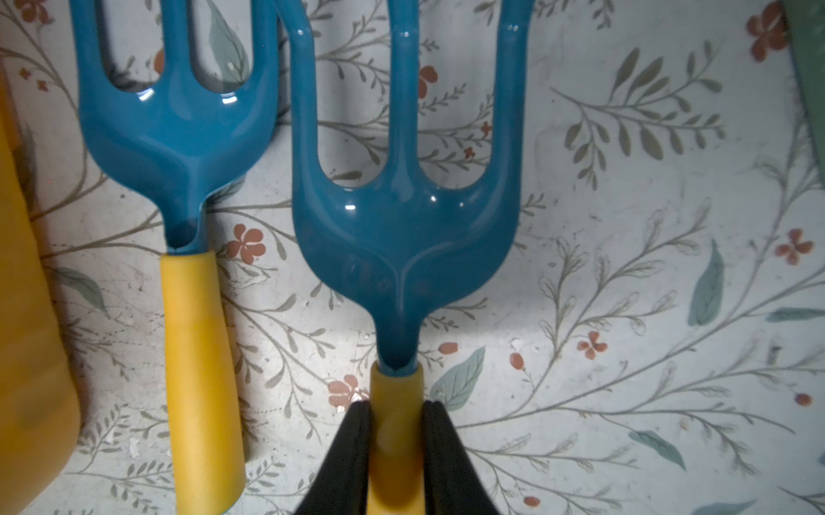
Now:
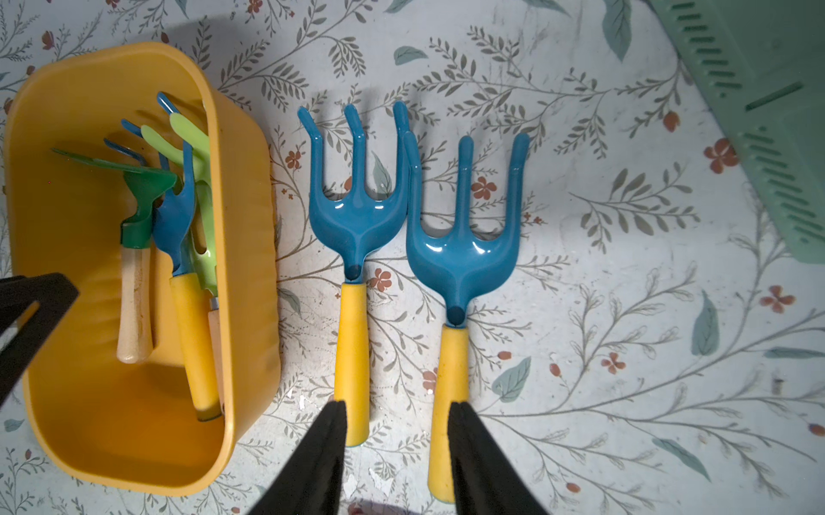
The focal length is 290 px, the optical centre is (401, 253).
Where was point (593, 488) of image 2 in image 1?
[555, 498]
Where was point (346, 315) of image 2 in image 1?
[173, 312]
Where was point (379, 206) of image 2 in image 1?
[225, 105]
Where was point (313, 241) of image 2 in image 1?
[104, 177]
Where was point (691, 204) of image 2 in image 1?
[717, 110]
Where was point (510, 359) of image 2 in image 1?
[456, 353]
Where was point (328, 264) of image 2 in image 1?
[144, 219]
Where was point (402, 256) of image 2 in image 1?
[281, 202]
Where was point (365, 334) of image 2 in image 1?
[220, 338]
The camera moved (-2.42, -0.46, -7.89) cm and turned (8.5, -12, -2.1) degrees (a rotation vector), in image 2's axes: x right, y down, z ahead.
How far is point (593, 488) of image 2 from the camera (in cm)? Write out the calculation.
Match in image 1: (555, 498)
Lens distortion: small, but non-square pixels can throw off triangulation
Depth by eye: about 18.6 cm
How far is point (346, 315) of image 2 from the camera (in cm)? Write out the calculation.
Match in image 1: (173, 312)
Lens distortion: small
Without the rotation = (173, 312) rotated by (-8.5, 12, 2.1) degrees = (250, 341)
Shift in x = 250 - 346 = -96 px
Pixels from centre = 250 - 401 = -151 px
Depth = (focal length * move right - pixels from centre * move ahead) / shift = (290 * (-2.42) - (-151) * (-7.89)) / (-96) = (-701.8 - 1191.39) / (-96) = -1893.19 / (-96) = 19.7 cm
